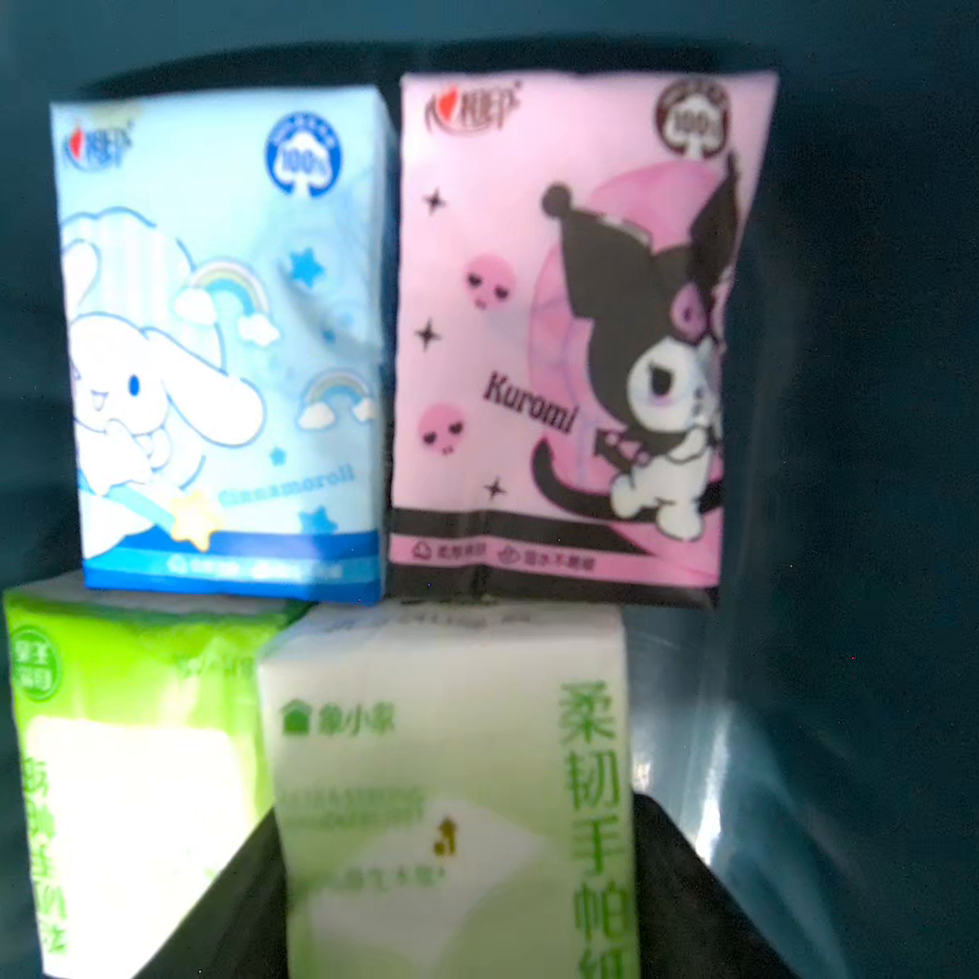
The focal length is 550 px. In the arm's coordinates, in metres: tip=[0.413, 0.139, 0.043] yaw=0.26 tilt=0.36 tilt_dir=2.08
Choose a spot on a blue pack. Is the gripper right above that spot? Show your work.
Blue pack: at (226, 340)
Spot straight below the gripper: (460, 816)
Gap right in the picture ≈ -0.037 m
Gap up in the picture ≈ 0.074 m
Picture right, in the arm's axes = (cos(yaw), sin(yaw)) = (cos(0.26), sin(0.26)) = (0.966, 0.257)
Picture up, in the arm's axes = (-sin(yaw), cos(yaw)) = (-0.257, 0.966)
Move = gap right × picture right + gap up × picture up = -0.037 × (0.966, 0.257) + 0.074 × (-0.257, 0.966) = (-0.055, 0.062) m
New position = tip + move = (0.413, 0.139) + (-0.055, 0.062) = (0.358, 0.201) m
Length of the move = √((-0.055)² + 0.062²) = 0.083 m
Lined up (within 0.02 m)? 0.083 ≥ 0.02, so no
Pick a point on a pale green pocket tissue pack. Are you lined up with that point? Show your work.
Pale green pocket tissue pack: at (446, 744)
Spot straight below the gripper: (460, 816)
Gap right in the picture ≈ -0.001 m
Gap up in the picture ≈ 0.024 m
Picture right, in the arm's axes = (cos(yaw), sin(yaw)) = (cos(0.26), sin(0.26)) = (0.966, 0.257)
Picture up, in the arm's axes = (-sin(yaw), cos(yaw)) = (-0.257, 0.966)
Move = gap right × picture right + gap up × picture up = -0.001 × (0.966, 0.257) + 0.024 × (-0.257, 0.966) = (-0.007, 0.023) m
New position = tip + move = (0.413, 0.139) + (-0.007, 0.023) = (0.406, 0.162) m
Length of the move = √((-0.007)² + 0.023²) = 0.024 m
Lined up (within 0.02 m)? 0.024 ≥ 0.02, so no
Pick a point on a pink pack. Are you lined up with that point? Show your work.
Pink pack: at (564, 340)
Spot straight below the gripper: (460, 816)
Gap right in the picture ≈ 0.014 m
Gap up in the picture ≈ 0.074 m
Picture right, in the arm's axes = (cos(yaw), sin(yaw)) = (cos(0.26), sin(0.26)) = (0.966, 0.257)
Picture up, in the arm's axes = (-sin(yaw), cos(yaw)) = (-0.257, 0.966)
Move = gap right × picture right + gap up × picture up = 0.014 × (0.966, 0.257) + 0.074 × (-0.257, 0.966) = (-0.005, 0.075) m
New position = tip + move = (0.413, 0.139) + (-0.005, 0.075) = (0.408, 0.214) m
Length of the move = √((-0.005)² + 0.075²) = 0.075 m
Lined up (within 0.02 m)? 0.075 ≥ 0.02, so no
